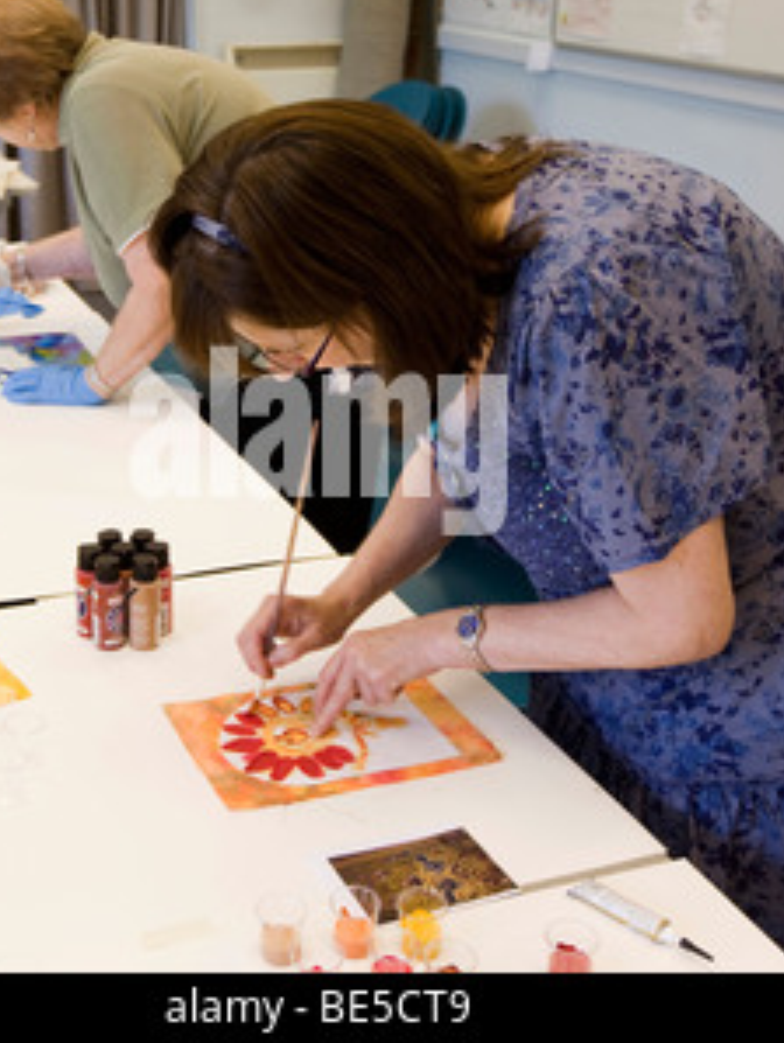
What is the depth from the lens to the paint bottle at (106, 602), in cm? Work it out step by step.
Opposite edges: (108, 552), (108, 651)
True span parallel to the image plane ≈ 10.5 cm
Span in the image = 651 - 552 = 99 px
Focal length ≈ 1430 px
Depth = focal length * true span / span in the image = 1430 * 10.5 / 99 = 151.7 cm
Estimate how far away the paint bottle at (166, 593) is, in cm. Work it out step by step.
Opposite edges: (154, 538), (172, 633)
True span parallel to the image plane ≈ 10.6 cm
Span in the image = sqrt((172 - 154)^2 + (633 - 538)^2) = 97 px
Depth = focal length * true span / span in the image = 1430 * 10.6 / 97 = 156.3 cm
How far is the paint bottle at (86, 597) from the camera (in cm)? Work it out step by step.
Opposite edges: (88, 541), (80, 637)
True span parallel to the image plane ≈ 10.4 cm
Span in the image = sqrt((88 - 80)^2 + (637 - 541)^2) = 96 px
Depth = focal length * true span / span in the image = 1430 * 10.4 / 96 = 154.9 cm
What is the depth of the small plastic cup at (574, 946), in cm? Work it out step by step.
Opposite edges: (545, 940), (598, 940)
True span parallel to the image plane ≈ 4.2 cm
Span in the image = 598 - 545 = 53 px
Depth = focal length * true span / span in the image = 1430 * 4.2 / 53 = 113.3 cm
